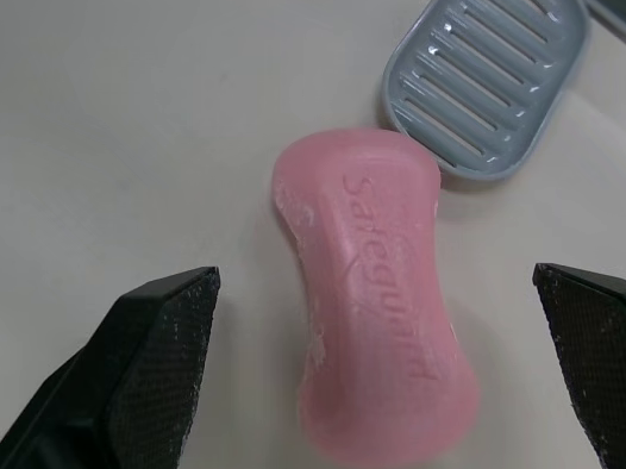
**Question:** What's the camera's distance to the soap @ (375,355)?
**Answer:** 4.2 in

**Question:** What's the camera's distance to the spot at pixel (69,371)?
**Answer:** 2.4 in

**Question:** What's the camera's distance to the spot at pixel (246,235)?
**Answer:** 5.1 in

**Question:** What's the camera's distance to the spot at pixel (601,432)?
**Answer:** 2.9 in

**Question:** What's the camera's distance to the spot at pixel (621,345)?
**Answer:** 2.7 in

**Question:** What's the camera's distance to the spot at pixel (344,198)?
**Answer:** 4.6 in

